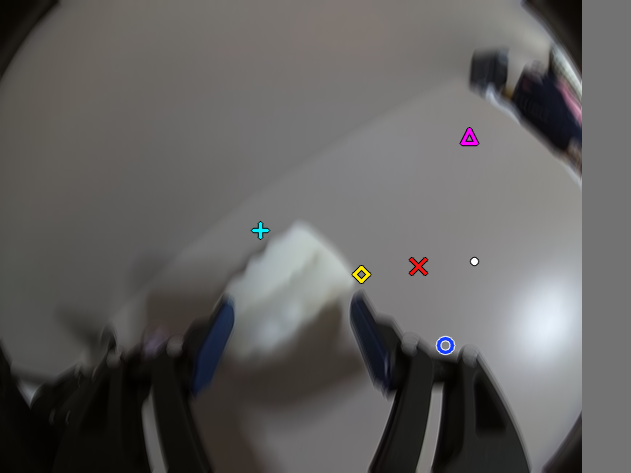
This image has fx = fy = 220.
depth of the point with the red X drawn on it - 122 mm
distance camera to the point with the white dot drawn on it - 108 mm
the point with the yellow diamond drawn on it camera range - 133 mm
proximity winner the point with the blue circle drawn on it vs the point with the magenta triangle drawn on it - the point with the blue circle drawn on it
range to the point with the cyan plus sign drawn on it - 170 mm
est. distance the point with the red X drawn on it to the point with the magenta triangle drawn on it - 143 mm
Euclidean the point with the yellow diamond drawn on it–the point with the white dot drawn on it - 79 mm
